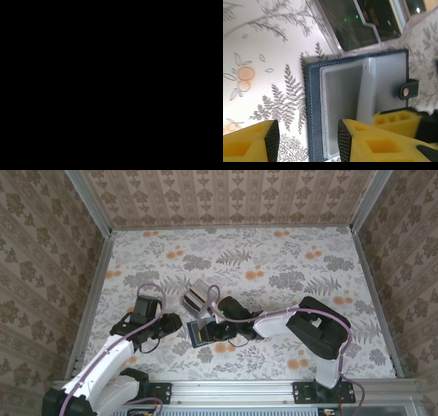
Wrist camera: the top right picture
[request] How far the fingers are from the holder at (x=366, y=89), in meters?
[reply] The fingertips are 0.128 m from the holder at (x=366, y=89).
